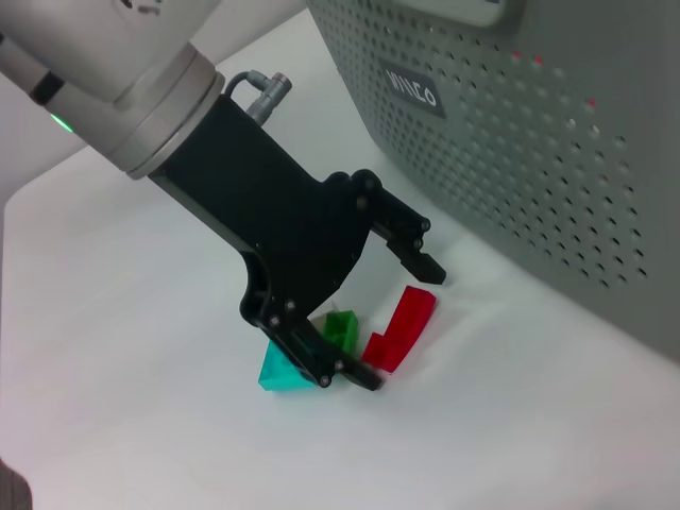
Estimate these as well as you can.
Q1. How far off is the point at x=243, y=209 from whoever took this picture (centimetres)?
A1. approx. 25.2 cm

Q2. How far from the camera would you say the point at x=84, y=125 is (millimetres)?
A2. approx. 224 mm

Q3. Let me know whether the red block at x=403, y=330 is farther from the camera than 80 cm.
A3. no

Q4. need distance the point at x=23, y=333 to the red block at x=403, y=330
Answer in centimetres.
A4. approx. 32.5 cm

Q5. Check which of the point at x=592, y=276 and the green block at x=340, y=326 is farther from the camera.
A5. the green block at x=340, y=326

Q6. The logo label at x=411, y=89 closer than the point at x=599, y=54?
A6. no

